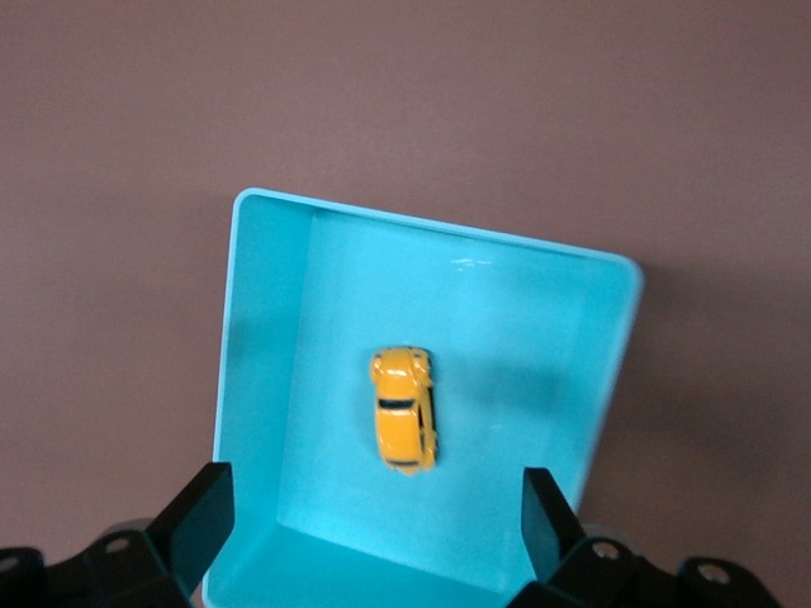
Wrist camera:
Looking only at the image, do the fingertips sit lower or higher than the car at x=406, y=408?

lower

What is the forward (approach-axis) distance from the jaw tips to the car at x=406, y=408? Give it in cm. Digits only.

21.5

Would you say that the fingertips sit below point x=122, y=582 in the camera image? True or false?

false

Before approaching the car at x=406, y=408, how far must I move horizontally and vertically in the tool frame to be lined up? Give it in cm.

right: 0.7 / down: 3.4

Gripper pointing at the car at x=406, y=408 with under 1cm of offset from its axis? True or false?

false

